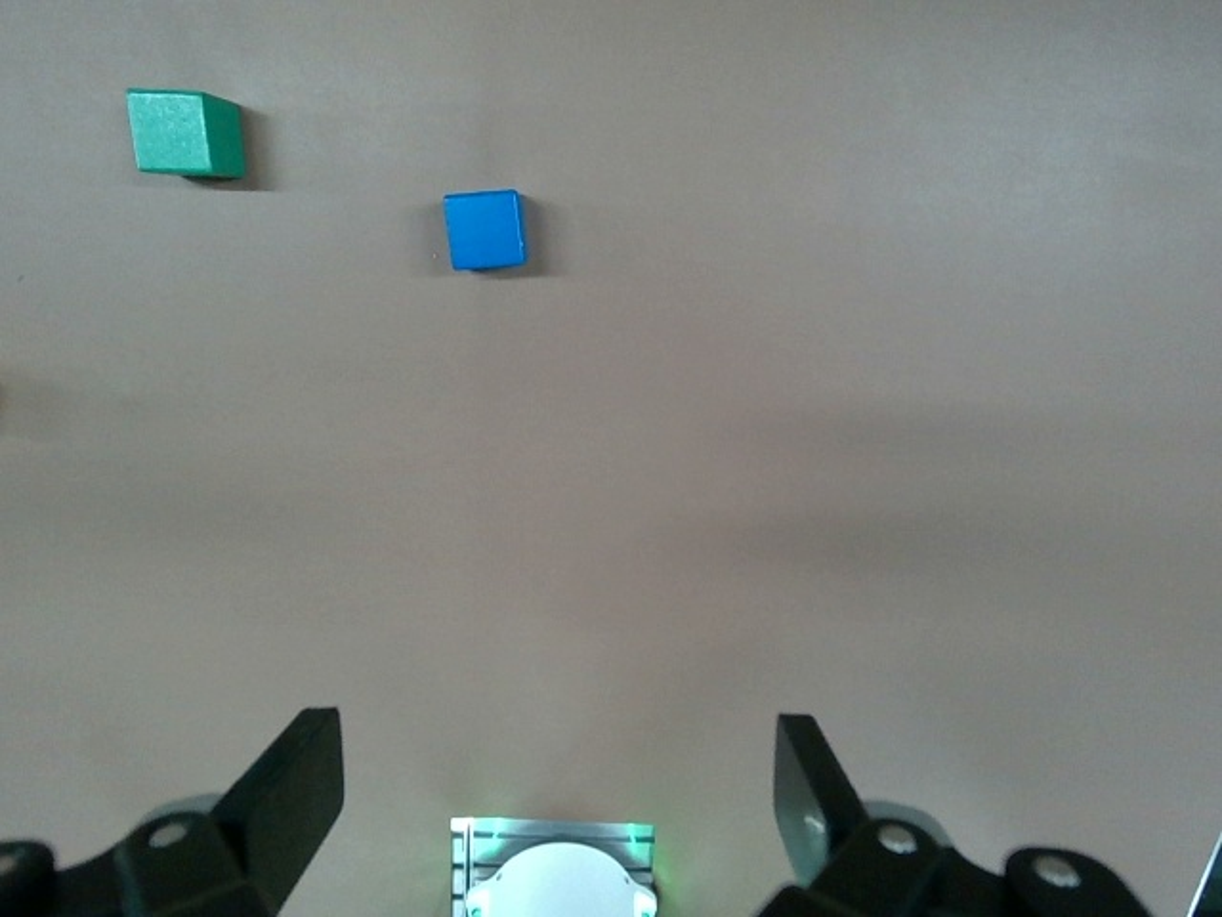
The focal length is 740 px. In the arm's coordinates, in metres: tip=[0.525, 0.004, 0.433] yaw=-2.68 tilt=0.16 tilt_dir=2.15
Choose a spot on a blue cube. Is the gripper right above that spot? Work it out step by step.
Blue cube: at (485, 220)
Going straight down, the gripper lands at: (585, 386)
Offset right in the picture ≈ -0.065 m
Offset up in the picture ≈ 0.124 m
Picture right, in the arm's axes = (cos(yaw), sin(yaw)) = (cos(-2.68), sin(-2.68)) = (-0.895, -0.445)
Picture up, in the arm's axes = (-sin(yaw), cos(yaw)) = (0.445, -0.895)
Move = offset right × picture right + offset up × picture up = -0.065 × (-0.895, -0.445) + 0.124 × (0.445, -0.895) = (0.113, -0.082) m
Target = tip + move = (0.525, 0.004) + (0.113, -0.082) = (0.638, -0.078) m
Distance to move = √(0.113² + (-0.082)²) = 0.140 m
Lined up (within 0.02 m)? 0.140 ≥ 0.02, so no
